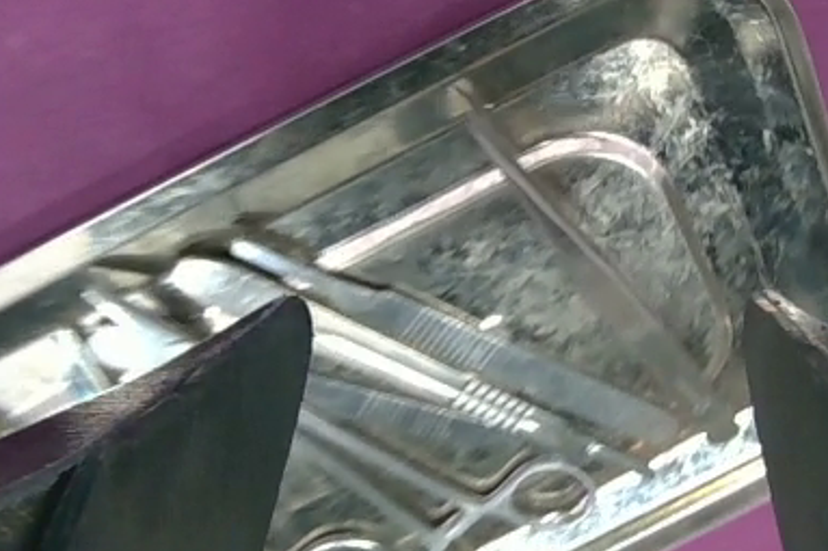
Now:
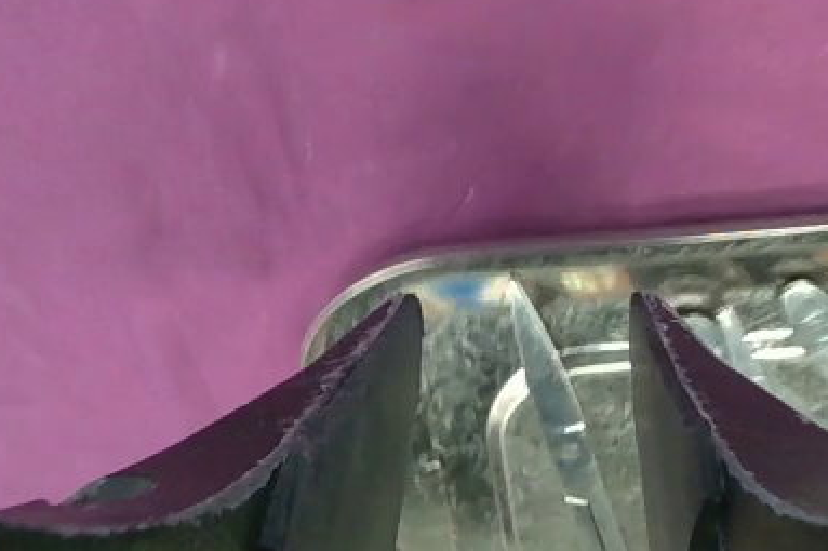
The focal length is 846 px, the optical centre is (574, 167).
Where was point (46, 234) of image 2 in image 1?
out of view
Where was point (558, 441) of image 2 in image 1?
hidden
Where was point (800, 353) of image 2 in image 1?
hidden
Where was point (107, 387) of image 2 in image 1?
out of view
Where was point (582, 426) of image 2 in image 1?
hidden
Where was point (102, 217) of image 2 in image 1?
out of view
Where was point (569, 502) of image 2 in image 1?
hidden
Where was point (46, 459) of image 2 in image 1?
out of view
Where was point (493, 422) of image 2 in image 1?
hidden
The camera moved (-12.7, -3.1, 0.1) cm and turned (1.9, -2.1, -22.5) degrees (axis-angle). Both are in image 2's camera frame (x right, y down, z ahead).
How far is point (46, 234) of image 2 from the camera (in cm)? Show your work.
Match in image 1: out of view, so can't triangulate
Estimated depth ≈ 17.0 cm
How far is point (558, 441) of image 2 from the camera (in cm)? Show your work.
Match in image 1: hidden, so can't triangulate
Estimated depth ≈ 19.7 cm
